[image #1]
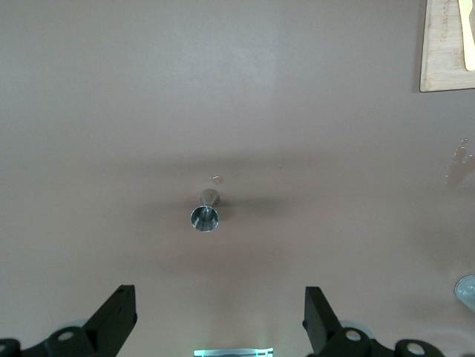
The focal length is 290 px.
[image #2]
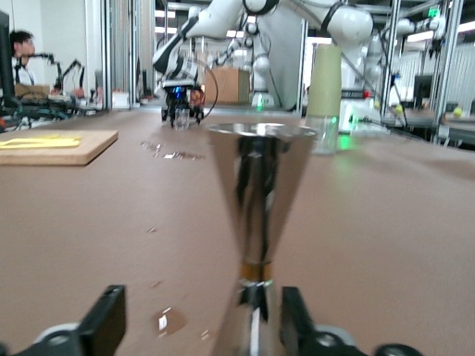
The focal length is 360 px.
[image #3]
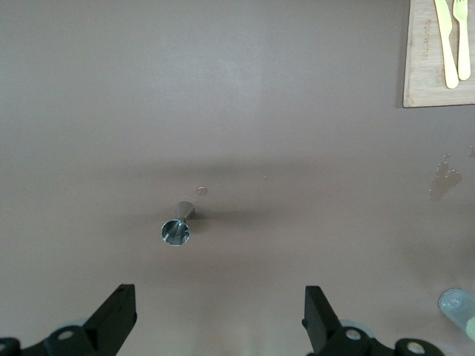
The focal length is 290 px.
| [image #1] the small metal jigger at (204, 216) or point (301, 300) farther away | point (301, 300) |
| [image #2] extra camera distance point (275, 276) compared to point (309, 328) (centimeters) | 14.3 |
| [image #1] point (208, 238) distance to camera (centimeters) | 62.7 |
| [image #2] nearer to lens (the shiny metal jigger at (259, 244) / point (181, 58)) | shiny metal jigger at (259, 244) |
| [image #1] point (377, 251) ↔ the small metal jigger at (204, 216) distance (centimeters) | 41.3 |
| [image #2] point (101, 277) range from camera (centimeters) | 24.8 |
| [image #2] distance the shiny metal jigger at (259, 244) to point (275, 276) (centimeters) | 11.1 |
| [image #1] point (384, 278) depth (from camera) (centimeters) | 67.0 |
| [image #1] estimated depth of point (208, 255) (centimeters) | 63.9 |
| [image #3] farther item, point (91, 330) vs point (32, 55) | point (32, 55) |
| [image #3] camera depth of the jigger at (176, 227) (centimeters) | 49.4 |
